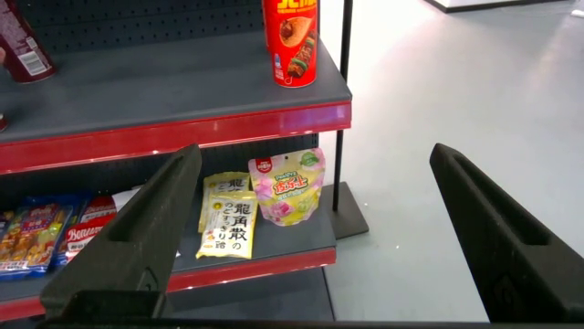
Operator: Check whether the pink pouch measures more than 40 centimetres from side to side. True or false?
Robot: False
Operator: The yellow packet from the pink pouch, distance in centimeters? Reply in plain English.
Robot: The vector from the yellow packet to the pink pouch has a length of 19.8 centimetres.
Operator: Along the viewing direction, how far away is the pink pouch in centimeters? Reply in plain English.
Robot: From where the picture was taken, the pink pouch is about 71.6 centimetres away.
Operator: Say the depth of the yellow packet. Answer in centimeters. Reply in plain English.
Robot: Measured from the camera, the yellow packet is 80.2 centimetres away.
